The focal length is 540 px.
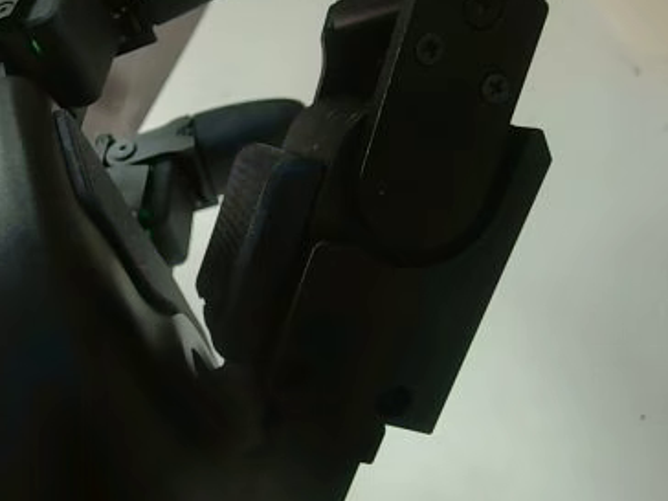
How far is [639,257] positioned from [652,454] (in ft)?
0.167

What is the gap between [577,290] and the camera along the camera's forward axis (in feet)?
0.573

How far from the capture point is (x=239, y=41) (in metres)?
0.383

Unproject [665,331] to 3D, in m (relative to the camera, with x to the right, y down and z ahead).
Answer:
(0.083, 0.020, 0.159)

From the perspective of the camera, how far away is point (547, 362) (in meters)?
0.173

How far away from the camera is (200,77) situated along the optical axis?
406 mm

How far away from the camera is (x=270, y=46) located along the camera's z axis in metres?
0.352

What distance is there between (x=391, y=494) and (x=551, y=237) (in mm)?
96

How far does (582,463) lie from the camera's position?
159 mm

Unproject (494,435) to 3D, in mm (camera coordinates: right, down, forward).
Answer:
(46, 54, 174)

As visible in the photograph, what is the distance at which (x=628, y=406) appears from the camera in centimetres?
15.8

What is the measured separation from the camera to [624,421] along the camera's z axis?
6.17 inches

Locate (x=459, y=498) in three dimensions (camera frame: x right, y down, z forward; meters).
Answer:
(0.036, 0.072, 0.174)

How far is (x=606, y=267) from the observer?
0.173 meters

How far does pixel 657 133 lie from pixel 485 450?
0.105 meters
